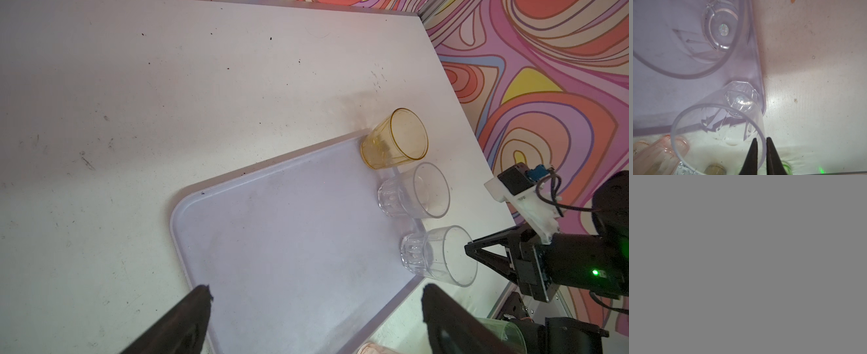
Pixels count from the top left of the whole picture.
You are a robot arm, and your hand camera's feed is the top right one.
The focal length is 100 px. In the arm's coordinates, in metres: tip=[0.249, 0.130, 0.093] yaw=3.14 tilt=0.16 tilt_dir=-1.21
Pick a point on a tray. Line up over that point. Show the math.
Tray: at (655, 90)
Where the gripper would land: (762, 103)
Error right in the image ≈ -0.184 m
Error up in the image ≈ 0.019 m
Image right, in the arm's axes = (cos(yaw), sin(yaw)) = (cos(3.14), sin(3.14)) = (-1.000, 0.002)
Image up, in the arm's axes = (-sin(yaw), cos(yaw)) = (-0.002, -1.000)
Move = error right × image right + error up × image up = -0.184 × (-1.000, 0.002) + 0.019 × (-0.002, -1.000) = (0.184, -0.019) m
Target = tip + move = (0.249, 0.130) + (0.184, -0.019) = (0.433, 0.111) m
Distance to move = √(0.184² + (-0.019)²) = 0.185 m
Lined up before the move (within 0.02 m)? 0.185 ≥ 0.02, so no
